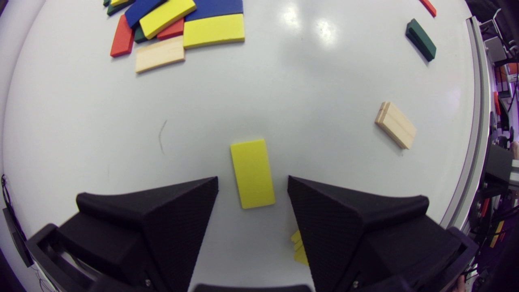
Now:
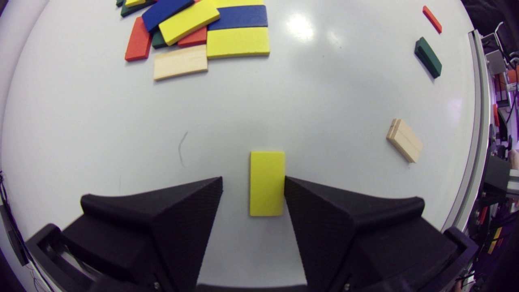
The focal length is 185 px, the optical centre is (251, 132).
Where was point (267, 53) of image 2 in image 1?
[242, 39]
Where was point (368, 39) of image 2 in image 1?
[353, 20]
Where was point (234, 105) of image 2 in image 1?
[210, 92]
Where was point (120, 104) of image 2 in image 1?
[106, 98]
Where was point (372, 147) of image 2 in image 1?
[359, 132]
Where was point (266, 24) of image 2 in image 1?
[241, 11]
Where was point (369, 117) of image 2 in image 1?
[355, 100]
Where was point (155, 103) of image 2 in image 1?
[137, 95]
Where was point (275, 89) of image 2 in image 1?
[251, 74]
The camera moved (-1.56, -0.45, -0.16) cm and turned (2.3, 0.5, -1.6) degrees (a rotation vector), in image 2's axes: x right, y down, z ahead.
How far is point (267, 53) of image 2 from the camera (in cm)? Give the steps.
Same point in image 1: (242, 39)
Lens distortion: too large to triangulate
Estimated depth ≈ 11.4 cm
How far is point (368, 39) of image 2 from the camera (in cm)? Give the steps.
Same point in image 1: (353, 20)
Lens distortion: too large to triangulate
Estimated depth ≈ 11.9 cm
